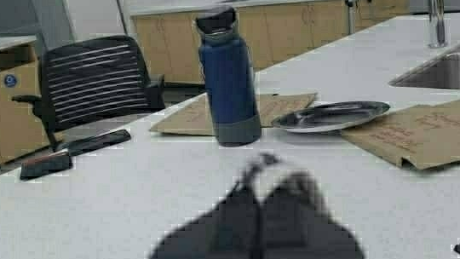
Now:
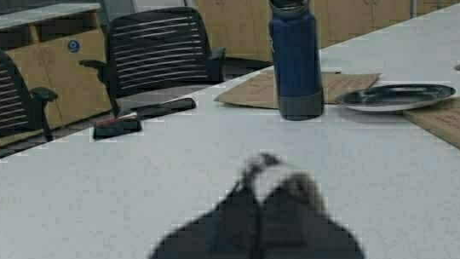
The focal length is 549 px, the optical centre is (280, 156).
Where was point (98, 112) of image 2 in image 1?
[39, 146]
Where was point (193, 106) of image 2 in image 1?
[127, 139]
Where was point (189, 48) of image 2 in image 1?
[128, 77]
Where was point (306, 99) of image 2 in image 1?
[240, 124]
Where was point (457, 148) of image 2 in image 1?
[393, 165]
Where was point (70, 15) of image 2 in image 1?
[2, 49]
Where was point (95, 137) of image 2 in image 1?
[21, 178]
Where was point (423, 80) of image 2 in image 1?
[358, 97]
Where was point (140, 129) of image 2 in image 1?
[70, 167]
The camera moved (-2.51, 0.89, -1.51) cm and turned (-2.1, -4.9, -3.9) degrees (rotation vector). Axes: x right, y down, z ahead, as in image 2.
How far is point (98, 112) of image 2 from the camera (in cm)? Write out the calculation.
Same point in image 1: (39, 146)
Lens distortion: small
Without the rotation = (39, 146) rotated by (2.1, 4.9, 3.9) degrees = (95, 112)
Shift in x = 95 - 98 = -3 px, too small to triangulate
Depth by eye ≈ 384.7 cm
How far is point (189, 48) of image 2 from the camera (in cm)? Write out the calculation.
Same point in image 1: (128, 77)
Lens distortion: small
Without the rotation = (128, 77) rotated by (2.1, 4.9, 3.9) degrees = (183, 50)
Shift in x = 183 - 189 = -6 px, too small to triangulate
Depth by eye ≈ 201.6 cm
